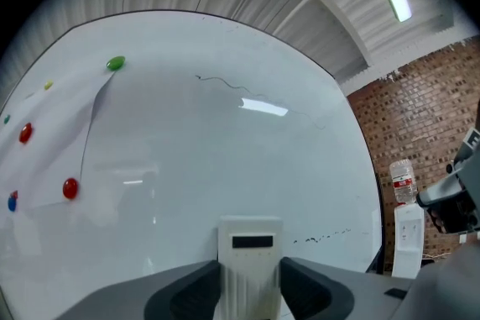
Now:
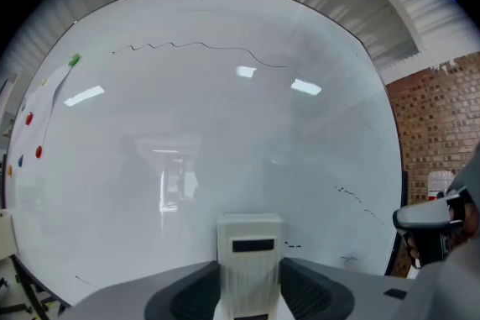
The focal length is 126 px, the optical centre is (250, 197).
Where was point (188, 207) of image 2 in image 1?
[316, 220]
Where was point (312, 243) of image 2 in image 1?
[352, 227]
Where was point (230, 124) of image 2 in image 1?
[320, 171]
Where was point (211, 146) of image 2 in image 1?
[317, 184]
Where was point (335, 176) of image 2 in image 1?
[352, 189]
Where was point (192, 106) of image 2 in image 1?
[304, 159]
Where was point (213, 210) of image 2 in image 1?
[324, 219]
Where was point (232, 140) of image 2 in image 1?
[323, 180]
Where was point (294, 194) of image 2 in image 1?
[343, 203]
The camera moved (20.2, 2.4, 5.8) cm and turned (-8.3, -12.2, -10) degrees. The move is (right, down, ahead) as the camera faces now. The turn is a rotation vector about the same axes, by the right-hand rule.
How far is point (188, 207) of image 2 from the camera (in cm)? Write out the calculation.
Same point in image 1: (316, 220)
Lens distortion: too large to triangulate
Depth ≈ 11.4 cm
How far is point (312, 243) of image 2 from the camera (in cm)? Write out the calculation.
Same point in image 1: (352, 227)
Lens distortion: too large to triangulate
Depth ≈ 15.2 cm
